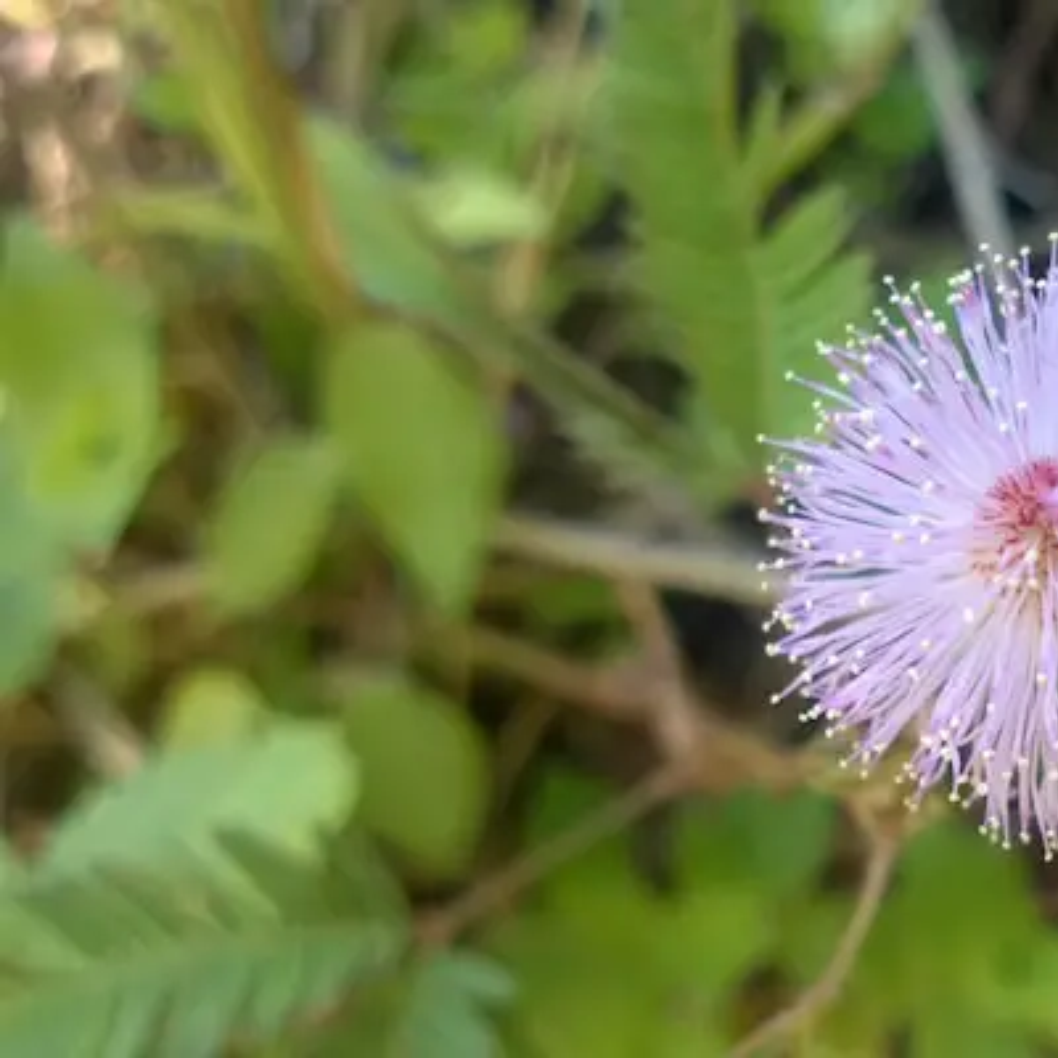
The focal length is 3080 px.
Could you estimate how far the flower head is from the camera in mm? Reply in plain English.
Seen from the camera, the flower head lies at a depth of 94 mm.
